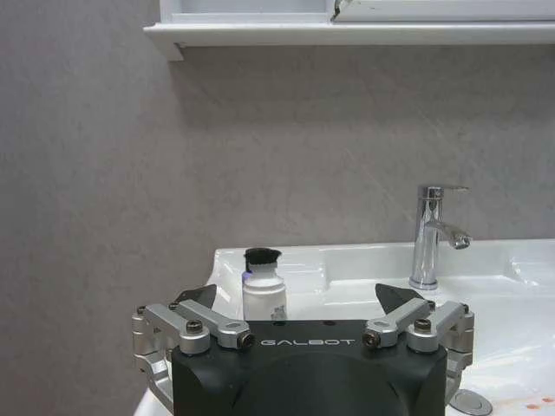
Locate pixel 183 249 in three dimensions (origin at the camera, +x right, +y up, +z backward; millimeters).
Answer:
(-192, -73, -686)

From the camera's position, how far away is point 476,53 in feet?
2.161

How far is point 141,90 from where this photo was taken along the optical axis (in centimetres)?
64.5

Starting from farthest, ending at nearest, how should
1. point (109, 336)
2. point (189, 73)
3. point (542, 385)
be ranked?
1. point (109, 336)
2. point (189, 73)
3. point (542, 385)

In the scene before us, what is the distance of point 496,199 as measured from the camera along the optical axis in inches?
27.51

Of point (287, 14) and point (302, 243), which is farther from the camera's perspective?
point (302, 243)

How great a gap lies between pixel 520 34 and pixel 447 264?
42.1 cm

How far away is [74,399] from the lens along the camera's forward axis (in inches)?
28.32

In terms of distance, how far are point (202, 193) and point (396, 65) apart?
0.453 meters

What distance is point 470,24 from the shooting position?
0.545 m

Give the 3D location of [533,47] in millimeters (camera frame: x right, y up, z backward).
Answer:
(498, 325, -661)

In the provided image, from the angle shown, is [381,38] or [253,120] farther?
[253,120]

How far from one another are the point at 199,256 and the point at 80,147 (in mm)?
312

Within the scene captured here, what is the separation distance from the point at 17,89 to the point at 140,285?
1.436ft

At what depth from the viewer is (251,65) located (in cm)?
64.6

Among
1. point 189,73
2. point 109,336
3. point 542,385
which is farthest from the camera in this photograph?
point 109,336

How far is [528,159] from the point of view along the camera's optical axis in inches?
27.19

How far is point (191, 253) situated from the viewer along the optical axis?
68.7 cm

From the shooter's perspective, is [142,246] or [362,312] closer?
[362,312]

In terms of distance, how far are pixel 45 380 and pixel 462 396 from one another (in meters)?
0.800

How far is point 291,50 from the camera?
64.6cm

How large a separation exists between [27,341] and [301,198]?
636 mm

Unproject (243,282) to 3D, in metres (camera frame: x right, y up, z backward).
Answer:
(-0.034, -0.066, -0.326)
